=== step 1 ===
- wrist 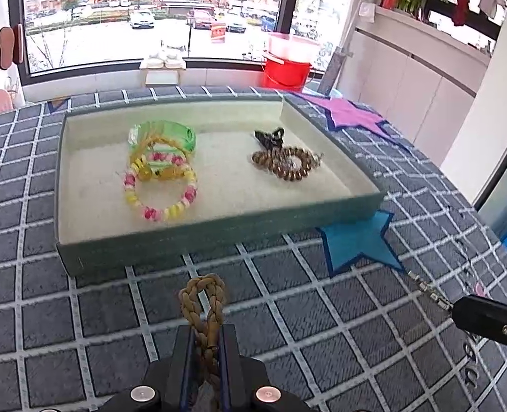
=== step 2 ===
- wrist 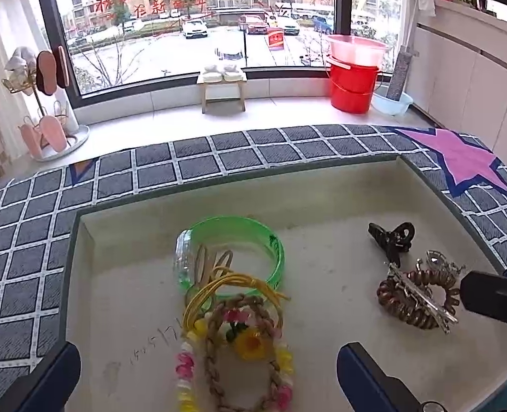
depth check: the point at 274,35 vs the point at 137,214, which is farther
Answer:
point at 274,35
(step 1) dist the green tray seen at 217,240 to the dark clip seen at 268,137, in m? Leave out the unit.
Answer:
0.17
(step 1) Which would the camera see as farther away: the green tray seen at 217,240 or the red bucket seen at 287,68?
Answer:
red bucket
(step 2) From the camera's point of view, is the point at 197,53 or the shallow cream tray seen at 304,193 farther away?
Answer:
point at 197,53
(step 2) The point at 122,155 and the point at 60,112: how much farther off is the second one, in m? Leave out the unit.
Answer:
1.17
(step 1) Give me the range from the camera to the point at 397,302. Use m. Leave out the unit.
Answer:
0.23
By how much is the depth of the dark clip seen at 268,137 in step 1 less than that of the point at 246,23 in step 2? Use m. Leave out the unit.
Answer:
1.34
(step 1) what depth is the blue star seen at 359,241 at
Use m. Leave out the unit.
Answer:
0.28
